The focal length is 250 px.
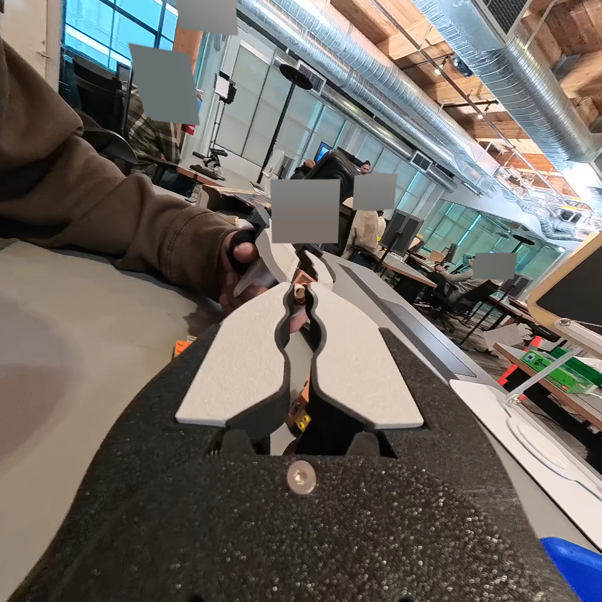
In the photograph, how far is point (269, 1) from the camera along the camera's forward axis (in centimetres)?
358.6

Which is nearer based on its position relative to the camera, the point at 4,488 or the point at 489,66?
the point at 4,488

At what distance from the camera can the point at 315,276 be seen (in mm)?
188

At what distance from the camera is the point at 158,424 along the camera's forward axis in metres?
0.062

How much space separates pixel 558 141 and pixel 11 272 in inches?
181.74

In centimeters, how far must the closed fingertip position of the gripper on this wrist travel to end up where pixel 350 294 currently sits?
44.3

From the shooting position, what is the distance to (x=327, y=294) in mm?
115

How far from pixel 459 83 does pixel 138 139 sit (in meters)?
4.627

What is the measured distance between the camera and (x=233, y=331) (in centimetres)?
9.2

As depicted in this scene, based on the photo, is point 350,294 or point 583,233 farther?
point 583,233

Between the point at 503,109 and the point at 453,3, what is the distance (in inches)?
112.50

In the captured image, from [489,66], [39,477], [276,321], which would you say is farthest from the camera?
[489,66]

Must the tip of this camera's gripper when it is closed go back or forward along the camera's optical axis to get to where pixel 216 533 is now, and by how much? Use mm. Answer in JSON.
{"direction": "back", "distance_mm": 102}

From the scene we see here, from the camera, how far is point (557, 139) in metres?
2.930

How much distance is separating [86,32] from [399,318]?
19.551 feet

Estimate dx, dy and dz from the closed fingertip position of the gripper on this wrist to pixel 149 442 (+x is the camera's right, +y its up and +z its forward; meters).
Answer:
(-0.035, -0.041, -0.086)

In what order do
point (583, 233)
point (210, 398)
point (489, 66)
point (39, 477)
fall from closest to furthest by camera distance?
point (210, 398) < point (39, 477) < point (489, 66) < point (583, 233)

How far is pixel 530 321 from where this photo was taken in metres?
3.626

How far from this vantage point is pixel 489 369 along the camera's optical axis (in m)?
3.295

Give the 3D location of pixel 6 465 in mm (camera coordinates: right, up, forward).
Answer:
(-140, -78, 120)

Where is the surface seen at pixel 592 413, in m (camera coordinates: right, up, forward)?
(1.296, -0.498, 1.122)

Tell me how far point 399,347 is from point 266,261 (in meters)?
0.105

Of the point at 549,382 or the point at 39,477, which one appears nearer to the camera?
the point at 39,477

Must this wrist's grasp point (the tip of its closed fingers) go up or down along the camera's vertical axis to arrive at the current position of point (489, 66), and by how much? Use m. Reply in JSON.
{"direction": "up", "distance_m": 2.180}

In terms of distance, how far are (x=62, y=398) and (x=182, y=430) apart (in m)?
0.150

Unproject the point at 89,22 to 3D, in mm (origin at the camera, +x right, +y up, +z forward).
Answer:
(-3035, 3993, 3624)

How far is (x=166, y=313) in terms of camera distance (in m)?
0.256
